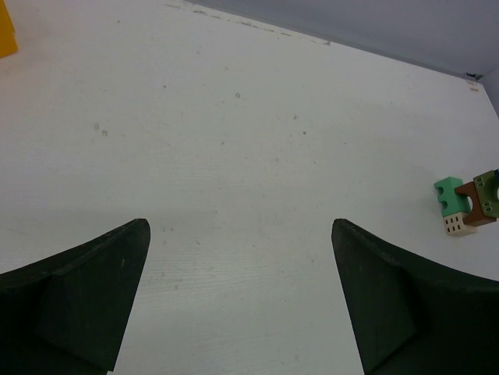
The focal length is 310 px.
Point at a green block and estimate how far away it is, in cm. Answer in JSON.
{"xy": [454, 203], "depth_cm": 47.8}
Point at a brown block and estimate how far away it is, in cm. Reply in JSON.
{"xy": [475, 219], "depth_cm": 45.3}
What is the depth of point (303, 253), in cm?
36.9
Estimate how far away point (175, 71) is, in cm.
40.0
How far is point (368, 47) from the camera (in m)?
0.630
